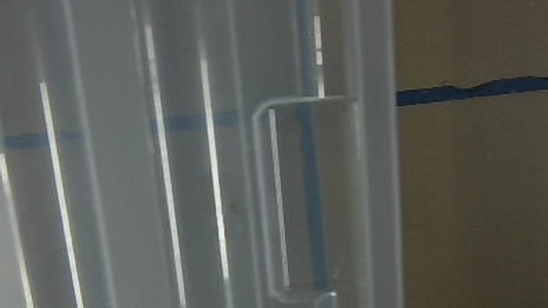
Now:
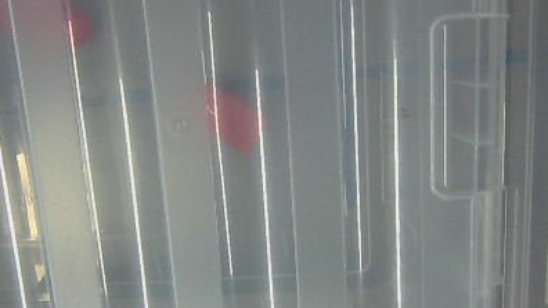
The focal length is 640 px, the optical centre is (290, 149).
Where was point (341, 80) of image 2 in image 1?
out of view
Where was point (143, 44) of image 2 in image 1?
out of view
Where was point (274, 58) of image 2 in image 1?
out of view
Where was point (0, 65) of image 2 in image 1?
out of view
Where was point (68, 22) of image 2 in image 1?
out of view
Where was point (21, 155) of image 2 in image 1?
out of view
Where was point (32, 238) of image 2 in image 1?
out of view
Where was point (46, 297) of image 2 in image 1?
out of view
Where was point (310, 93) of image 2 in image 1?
out of view
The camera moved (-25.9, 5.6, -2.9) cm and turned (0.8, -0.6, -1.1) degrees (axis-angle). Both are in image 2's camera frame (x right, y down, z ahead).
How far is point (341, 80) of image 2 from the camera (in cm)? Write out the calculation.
Same point in image 1: out of view, so can't triangulate
Depth ~ 29.2 cm
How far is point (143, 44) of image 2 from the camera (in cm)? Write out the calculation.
Same point in image 1: out of view, so can't triangulate
Depth ~ 28.6 cm
